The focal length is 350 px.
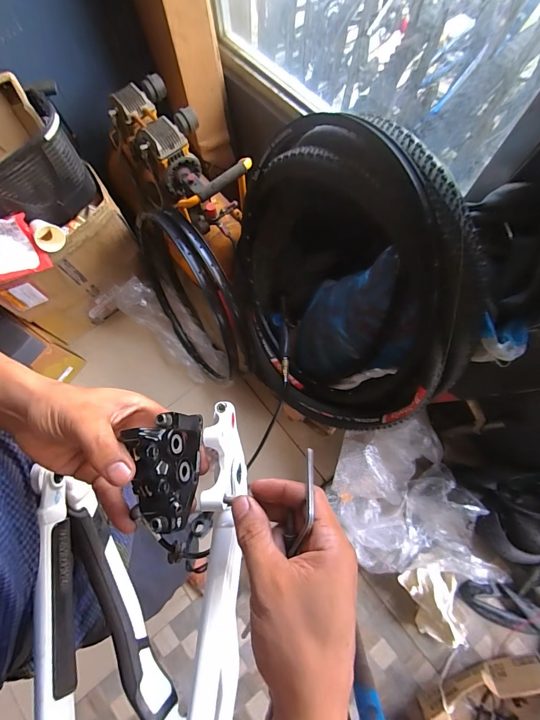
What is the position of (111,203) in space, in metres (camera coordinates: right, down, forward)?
(-0.475, -0.470, 1.035)

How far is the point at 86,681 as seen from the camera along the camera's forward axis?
1101mm

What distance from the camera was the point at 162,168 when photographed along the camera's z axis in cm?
99.5

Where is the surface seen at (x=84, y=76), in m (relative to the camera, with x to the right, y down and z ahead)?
(-0.570, -0.872, 1.062)

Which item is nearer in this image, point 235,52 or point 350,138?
point 350,138

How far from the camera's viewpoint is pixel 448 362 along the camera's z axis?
66.2 centimetres

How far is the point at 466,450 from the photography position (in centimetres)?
122.6

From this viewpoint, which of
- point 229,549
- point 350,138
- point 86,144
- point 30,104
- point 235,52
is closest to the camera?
point 229,549

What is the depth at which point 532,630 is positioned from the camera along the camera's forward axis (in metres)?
1.10

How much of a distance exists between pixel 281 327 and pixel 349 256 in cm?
31.6

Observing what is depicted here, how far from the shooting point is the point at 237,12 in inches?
43.13

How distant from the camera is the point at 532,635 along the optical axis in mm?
1100

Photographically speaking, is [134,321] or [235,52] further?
[134,321]

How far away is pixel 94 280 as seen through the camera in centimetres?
117.2

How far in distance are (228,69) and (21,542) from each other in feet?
4.30

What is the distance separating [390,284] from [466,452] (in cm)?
82.1

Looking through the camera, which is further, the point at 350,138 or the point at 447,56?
the point at 447,56

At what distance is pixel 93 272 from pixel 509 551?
1578 mm

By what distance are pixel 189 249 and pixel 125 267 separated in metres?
0.45

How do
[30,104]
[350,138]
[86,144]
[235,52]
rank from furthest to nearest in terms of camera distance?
1. [86,144]
2. [235,52]
3. [30,104]
4. [350,138]

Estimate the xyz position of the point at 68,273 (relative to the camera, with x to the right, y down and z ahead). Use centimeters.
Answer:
(-62.4, -26.9, 107.2)

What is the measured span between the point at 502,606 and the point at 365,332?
104.1cm

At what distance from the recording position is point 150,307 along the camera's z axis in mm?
1350
